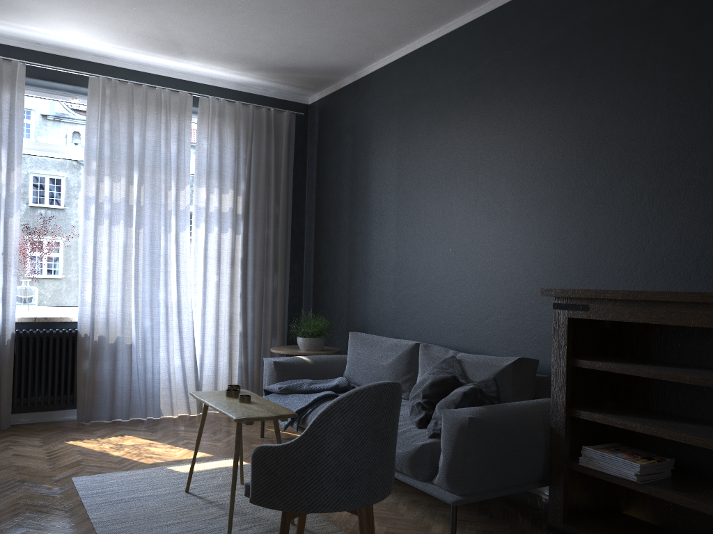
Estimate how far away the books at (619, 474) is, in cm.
273.1
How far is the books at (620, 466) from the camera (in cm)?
272.9
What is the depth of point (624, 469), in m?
2.731
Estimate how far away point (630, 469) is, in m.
2.724
